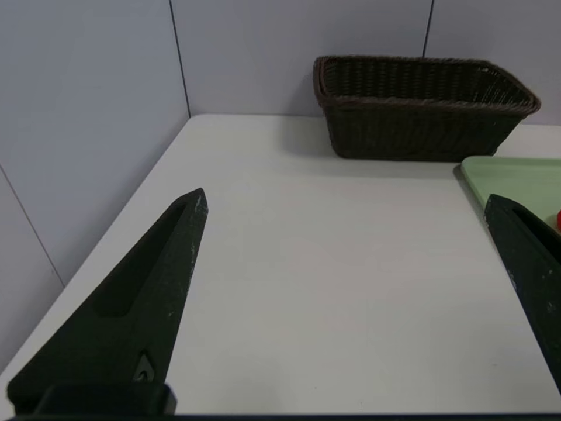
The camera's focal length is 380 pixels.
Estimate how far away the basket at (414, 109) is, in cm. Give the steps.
Real size ≈ 26.1 cm
Opposite edges: (320, 106), (531, 113)
Size in pixels = sqrt((531 - 320)^2 + (113 - 106)^2) = 211 px
Distance = focal length * real size / size in pixels = 380 * 26.1 / 211 = 47.0 cm
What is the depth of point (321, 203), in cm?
45.4
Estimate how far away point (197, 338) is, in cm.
29.8
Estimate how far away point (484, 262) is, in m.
0.375
